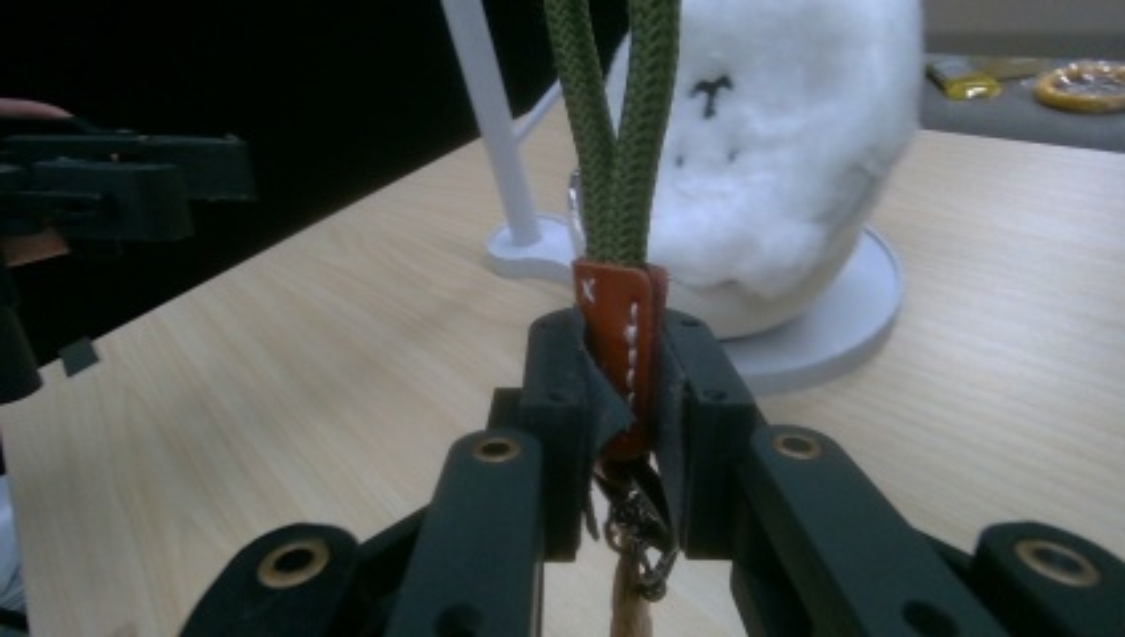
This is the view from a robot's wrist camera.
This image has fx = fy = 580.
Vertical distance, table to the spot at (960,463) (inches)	0.0
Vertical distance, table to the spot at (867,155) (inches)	4.8
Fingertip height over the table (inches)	5.3
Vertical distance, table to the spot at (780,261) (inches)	3.8
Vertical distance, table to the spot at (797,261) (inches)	3.7
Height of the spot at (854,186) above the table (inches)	4.5
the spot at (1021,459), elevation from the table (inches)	0.0
